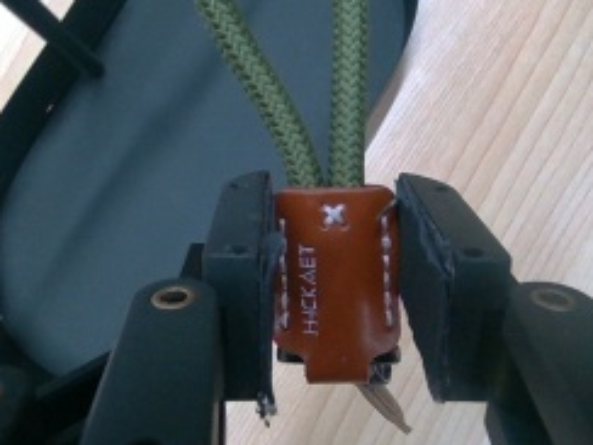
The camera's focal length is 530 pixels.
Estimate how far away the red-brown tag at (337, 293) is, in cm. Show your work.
True size ≈ 3.7 cm
Endpoints: (337, 188), (337, 380)
Apparent size = 380 - 188 = 192 px
Distance from the camera = focal length · true size / apparent size = 530 · 3.7 / 192 = 10.2 cm
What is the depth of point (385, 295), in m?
0.103
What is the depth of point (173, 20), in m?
0.288
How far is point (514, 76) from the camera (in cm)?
27.6
